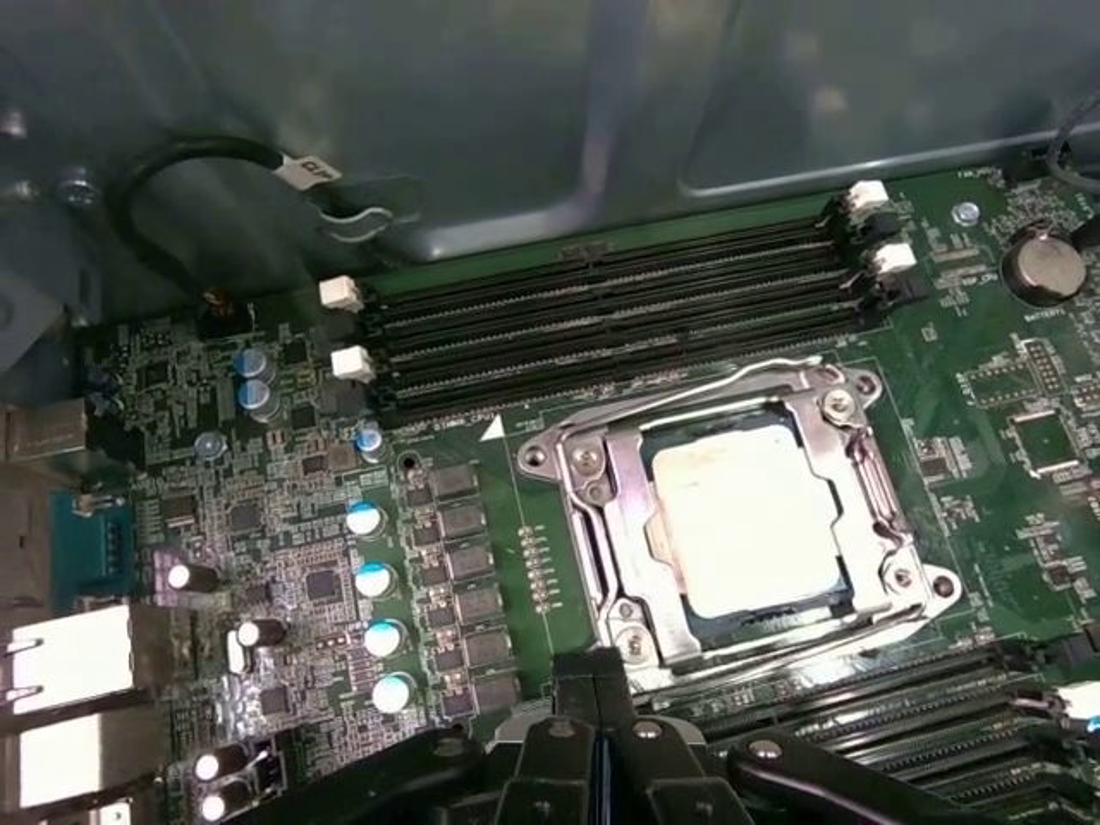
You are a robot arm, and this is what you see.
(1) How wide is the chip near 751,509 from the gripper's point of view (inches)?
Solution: I'd estimate 2 in.
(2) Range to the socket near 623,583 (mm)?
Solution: 166 mm or so.
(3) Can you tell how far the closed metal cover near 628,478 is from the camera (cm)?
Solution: 17 cm, roughly.
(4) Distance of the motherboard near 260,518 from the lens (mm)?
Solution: 172 mm or so.
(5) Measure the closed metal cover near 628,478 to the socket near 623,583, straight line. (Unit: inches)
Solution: About 1 in.
